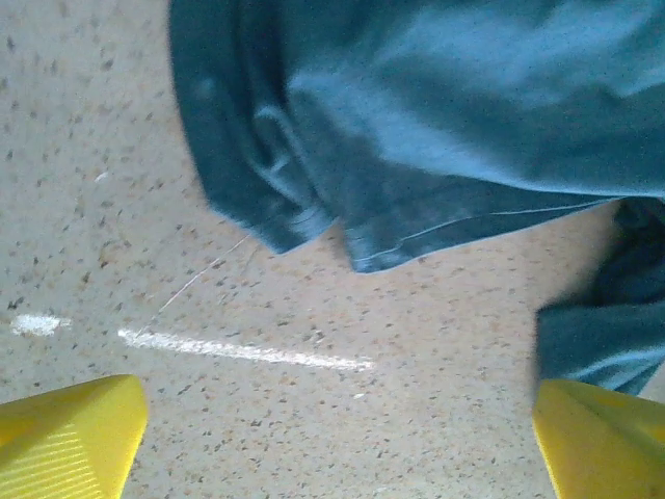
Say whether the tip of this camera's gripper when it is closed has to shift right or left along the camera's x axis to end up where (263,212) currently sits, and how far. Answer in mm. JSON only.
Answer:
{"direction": "left", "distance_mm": 31}

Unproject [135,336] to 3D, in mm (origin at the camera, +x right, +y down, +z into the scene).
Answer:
(-86, 38, 175)

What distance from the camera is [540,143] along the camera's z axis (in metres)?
0.175

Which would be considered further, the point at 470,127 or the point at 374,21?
the point at 470,127

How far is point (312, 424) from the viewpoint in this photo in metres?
0.221

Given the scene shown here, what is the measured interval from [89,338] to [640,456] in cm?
18.3

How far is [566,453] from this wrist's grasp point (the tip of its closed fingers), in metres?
0.048

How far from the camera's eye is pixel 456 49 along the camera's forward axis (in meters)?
0.141

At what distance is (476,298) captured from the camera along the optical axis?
0.240m

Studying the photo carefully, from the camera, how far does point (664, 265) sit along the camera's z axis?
24.1cm

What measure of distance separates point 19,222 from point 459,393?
24.7 centimetres

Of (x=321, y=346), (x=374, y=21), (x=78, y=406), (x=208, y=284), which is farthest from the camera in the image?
(x=321, y=346)

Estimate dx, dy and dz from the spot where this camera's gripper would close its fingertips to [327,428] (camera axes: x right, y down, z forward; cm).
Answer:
(-0.4, 6.7, 13.3)

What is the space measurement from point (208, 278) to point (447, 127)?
0.392 ft

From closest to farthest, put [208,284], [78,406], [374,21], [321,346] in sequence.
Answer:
[78,406], [374,21], [208,284], [321,346]

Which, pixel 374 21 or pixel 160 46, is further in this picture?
pixel 160 46

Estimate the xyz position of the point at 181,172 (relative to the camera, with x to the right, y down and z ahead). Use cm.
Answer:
(-6.1, -3.1, 16.4)

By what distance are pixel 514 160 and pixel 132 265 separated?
0.168m

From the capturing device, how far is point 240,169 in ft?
0.542

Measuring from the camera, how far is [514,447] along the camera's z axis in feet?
0.960

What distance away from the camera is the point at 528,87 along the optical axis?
0.162 meters

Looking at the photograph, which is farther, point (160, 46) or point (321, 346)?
point (321, 346)

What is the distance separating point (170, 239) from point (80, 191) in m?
0.037

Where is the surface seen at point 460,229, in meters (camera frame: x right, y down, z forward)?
(0.068, -0.010, 0.215)

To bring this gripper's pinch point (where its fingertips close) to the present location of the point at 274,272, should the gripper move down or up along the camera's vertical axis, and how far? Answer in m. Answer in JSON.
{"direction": "up", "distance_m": 0.023}

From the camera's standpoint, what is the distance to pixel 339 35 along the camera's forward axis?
0.435ft

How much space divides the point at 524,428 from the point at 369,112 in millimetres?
260
